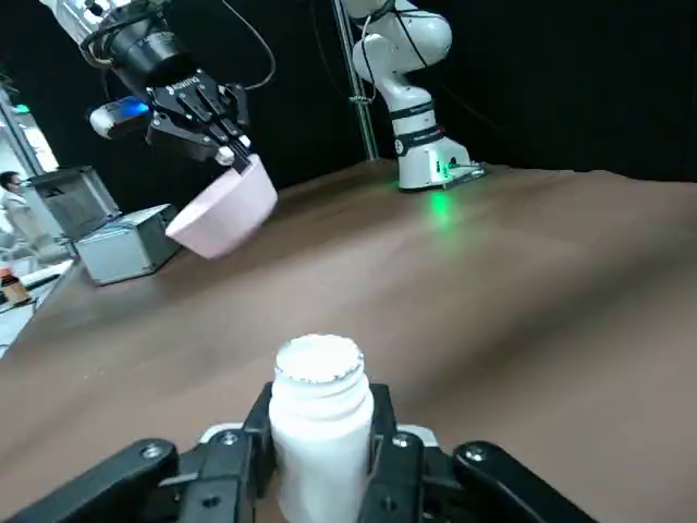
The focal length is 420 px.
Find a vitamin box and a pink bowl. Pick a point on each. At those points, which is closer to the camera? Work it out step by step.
Vitamin box: at (322, 430), depth ~ 12.2 cm
Pink bowl: at (227, 209), depth ~ 36.3 cm
Compare the depths: 12.2 < 36.3
Closer: vitamin box
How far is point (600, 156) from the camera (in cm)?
85.0
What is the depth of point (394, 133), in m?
1.083
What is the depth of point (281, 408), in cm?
12.6
